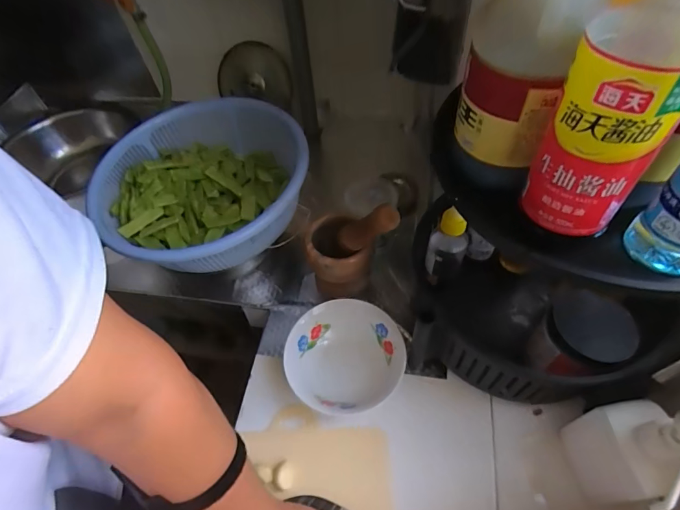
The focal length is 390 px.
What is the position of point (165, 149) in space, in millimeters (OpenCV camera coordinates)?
(-279, -169, 630)

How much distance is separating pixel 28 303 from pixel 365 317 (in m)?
0.409

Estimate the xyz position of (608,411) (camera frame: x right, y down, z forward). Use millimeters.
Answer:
(269, 157, 394)

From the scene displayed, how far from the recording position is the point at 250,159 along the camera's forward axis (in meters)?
0.642

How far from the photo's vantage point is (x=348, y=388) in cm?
51.6

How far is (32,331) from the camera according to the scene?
0.198 m

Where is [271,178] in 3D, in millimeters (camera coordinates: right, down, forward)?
(-107, -119, 617)

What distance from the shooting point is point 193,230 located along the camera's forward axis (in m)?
0.560

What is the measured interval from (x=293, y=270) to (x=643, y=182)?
0.501 metres

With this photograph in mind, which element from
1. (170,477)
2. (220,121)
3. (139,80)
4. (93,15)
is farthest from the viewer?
(139,80)

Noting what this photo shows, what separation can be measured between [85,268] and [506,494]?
493mm

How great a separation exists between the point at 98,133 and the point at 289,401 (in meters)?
0.673

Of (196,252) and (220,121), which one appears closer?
(196,252)

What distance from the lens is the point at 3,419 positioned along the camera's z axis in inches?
8.62

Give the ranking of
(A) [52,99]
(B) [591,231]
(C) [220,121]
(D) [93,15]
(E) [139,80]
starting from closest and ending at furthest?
(B) [591,231] → (C) [220,121] → (D) [93,15] → (E) [139,80] → (A) [52,99]

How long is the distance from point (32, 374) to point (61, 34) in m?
0.965

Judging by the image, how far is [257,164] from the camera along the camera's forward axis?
25.14 inches

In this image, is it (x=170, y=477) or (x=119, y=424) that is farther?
(x=170, y=477)

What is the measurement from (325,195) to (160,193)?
0.293 m

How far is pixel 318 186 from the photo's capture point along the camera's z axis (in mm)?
742

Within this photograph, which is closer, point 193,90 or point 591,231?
point 591,231

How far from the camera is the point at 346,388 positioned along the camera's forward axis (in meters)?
0.516

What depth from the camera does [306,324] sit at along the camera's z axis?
0.549 metres
